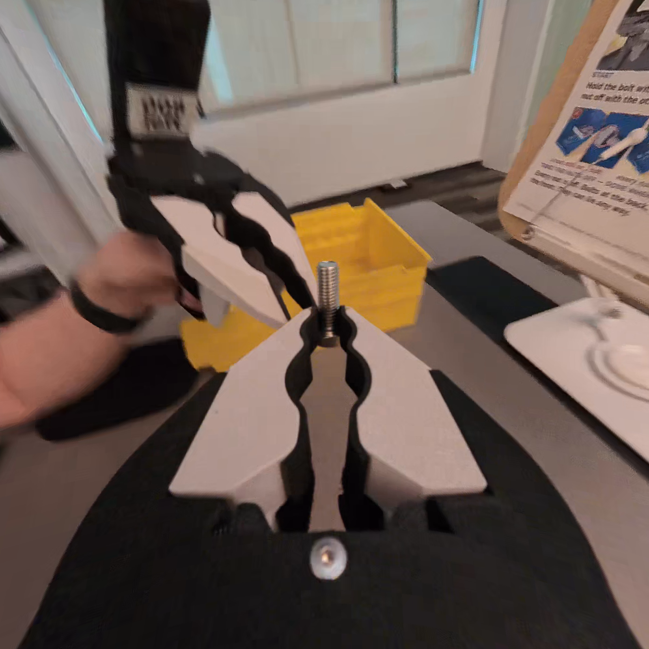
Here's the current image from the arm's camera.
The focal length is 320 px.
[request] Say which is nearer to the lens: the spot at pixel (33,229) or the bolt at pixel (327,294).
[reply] The bolt at pixel (327,294) is closer to the camera.
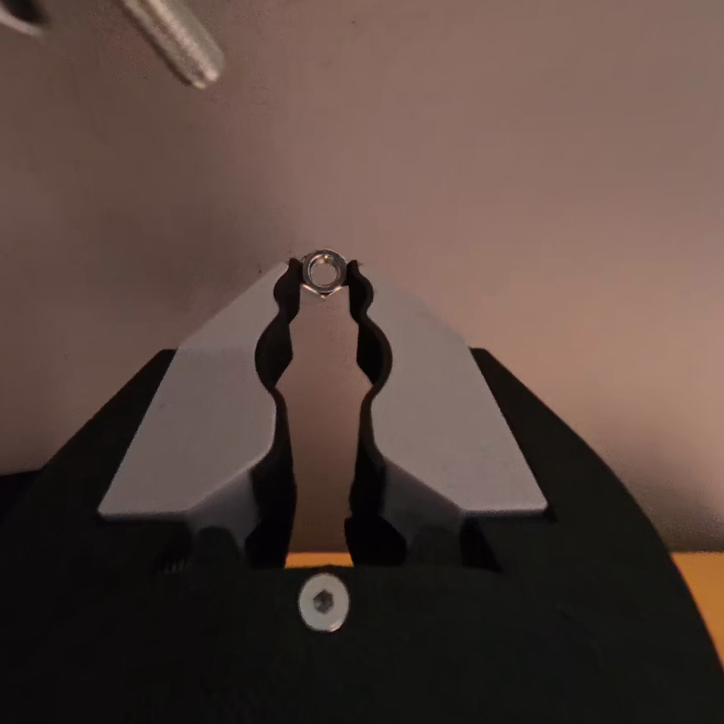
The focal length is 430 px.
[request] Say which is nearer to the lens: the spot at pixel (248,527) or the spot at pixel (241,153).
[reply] The spot at pixel (248,527) is closer to the camera.
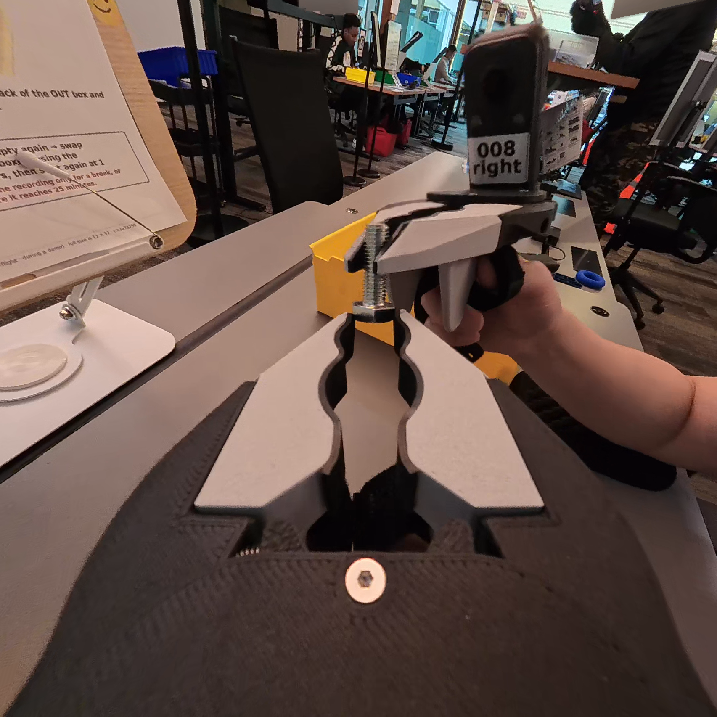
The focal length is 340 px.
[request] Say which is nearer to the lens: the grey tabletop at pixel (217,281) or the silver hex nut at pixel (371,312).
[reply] The silver hex nut is closer to the camera.
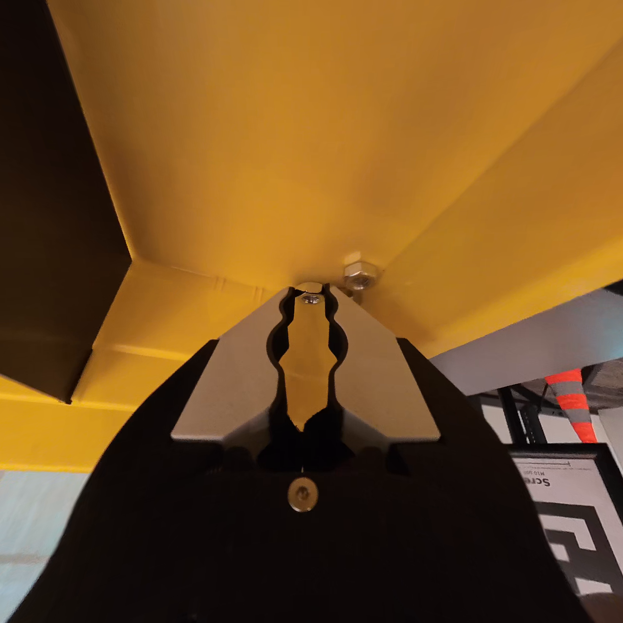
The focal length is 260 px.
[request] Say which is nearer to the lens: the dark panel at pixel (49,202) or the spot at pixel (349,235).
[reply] The dark panel at pixel (49,202) is closer to the camera.
